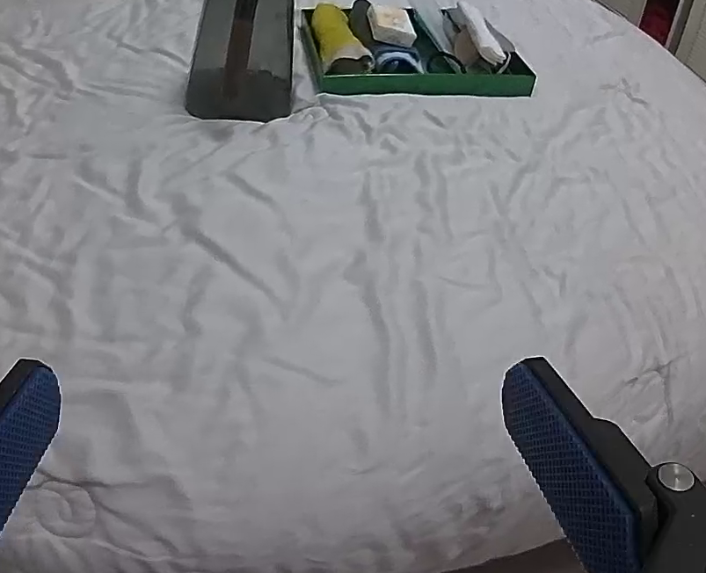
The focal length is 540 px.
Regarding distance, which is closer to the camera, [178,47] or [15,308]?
[15,308]

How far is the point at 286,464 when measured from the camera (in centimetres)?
40.5

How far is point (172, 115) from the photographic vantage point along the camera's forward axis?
65.8cm

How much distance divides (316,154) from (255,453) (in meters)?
0.376

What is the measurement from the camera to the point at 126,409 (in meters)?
0.405

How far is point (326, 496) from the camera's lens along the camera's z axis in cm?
39.4

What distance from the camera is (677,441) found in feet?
1.537

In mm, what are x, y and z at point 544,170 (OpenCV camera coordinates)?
(260, -147, 681)

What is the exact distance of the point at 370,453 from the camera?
0.421m

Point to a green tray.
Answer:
(426, 86)

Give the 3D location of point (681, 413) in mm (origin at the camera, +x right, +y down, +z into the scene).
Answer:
(347, 141, 480)

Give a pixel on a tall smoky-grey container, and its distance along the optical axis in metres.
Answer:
[245,16], 0.556 metres

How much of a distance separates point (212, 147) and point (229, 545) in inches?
17.93

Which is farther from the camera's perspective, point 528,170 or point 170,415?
point 528,170

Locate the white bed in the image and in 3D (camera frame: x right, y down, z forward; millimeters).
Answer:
(228, 222), at (-128, -65, 544)

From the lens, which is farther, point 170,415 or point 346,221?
point 346,221

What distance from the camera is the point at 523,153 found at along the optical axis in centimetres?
70.2

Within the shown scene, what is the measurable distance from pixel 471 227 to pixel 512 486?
290 mm

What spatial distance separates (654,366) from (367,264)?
1.070 feet

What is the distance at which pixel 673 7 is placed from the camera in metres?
1.415
